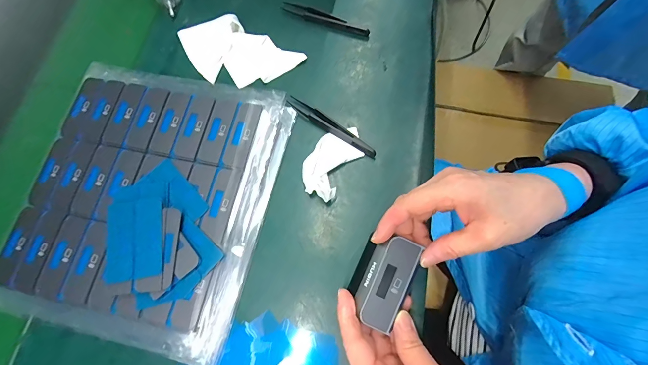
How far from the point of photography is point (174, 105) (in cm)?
34.2

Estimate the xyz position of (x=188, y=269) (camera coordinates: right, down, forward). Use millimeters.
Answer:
(-121, 77, 284)

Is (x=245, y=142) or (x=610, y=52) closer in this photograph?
(x=245, y=142)

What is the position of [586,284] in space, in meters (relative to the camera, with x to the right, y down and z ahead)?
(0.168, 0.065, 0.205)

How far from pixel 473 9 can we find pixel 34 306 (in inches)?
61.26

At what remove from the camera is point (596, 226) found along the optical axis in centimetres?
22.2

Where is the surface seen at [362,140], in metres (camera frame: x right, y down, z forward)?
(0.040, -0.044, 0.336)

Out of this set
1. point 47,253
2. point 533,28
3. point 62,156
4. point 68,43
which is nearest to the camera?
point 47,253

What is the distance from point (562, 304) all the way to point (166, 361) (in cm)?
31.2

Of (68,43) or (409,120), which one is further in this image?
(68,43)

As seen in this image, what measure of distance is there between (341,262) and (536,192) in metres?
0.170

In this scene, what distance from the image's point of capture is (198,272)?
0.287 metres

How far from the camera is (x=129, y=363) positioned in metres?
0.282

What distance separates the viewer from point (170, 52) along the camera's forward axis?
384 mm

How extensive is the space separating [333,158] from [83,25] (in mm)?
377

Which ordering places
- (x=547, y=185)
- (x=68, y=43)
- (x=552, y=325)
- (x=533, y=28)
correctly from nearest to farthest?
1. (x=552, y=325)
2. (x=547, y=185)
3. (x=68, y=43)
4. (x=533, y=28)

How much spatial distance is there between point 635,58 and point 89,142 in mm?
710

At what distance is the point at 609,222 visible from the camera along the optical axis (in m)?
0.215

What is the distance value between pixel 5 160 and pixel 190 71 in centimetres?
22.5

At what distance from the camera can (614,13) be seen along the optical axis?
41.6cm

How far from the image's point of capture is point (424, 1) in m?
0.391

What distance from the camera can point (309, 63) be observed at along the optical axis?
0.372 m

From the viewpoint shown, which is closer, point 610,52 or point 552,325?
point 552,325
